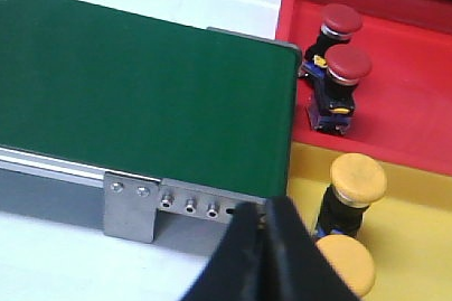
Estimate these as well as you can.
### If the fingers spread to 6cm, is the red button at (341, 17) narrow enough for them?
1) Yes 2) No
1

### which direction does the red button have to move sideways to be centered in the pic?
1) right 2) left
2

